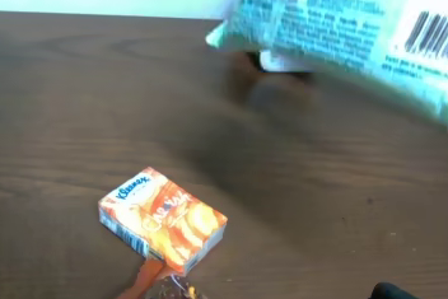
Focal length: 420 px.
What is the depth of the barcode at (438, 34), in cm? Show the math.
Physical size ≈ 1.6 cm
Opposite edges: (433, 58), (442, 16)
Size in pixels = √((442 − 433)² + (58 − 16)²) = 43 px
Distance from the camera = focal length × physical size / size in pixels = 420 × 1.6 / 43 = 15.6 cm
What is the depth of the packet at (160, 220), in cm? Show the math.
Physical size ≈ 7.8 cm
Opposite edges: (115, 190), (207, 251)
Size in pixels = √((207 − 115)² + (251 − 190)²) = 110 px
Distance from the camera = focal length × physical size / size in pixels = 420 × 7.8 / 110 = 29.8 cm
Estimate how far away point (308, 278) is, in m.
0.29
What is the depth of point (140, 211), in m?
0.28
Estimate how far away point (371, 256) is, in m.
0.31
